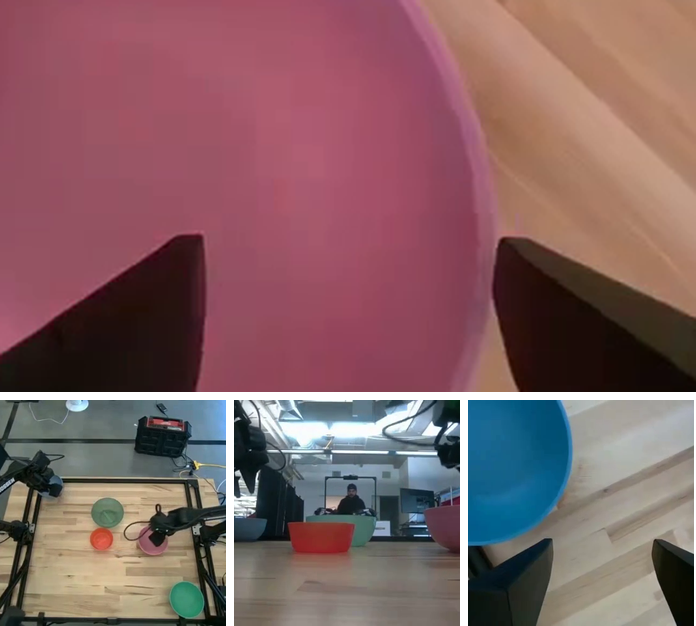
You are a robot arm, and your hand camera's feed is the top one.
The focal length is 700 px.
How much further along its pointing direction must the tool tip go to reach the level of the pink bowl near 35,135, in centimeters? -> ~7.7 centimeters
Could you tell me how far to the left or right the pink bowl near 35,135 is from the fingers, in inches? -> Left 3.0 inches
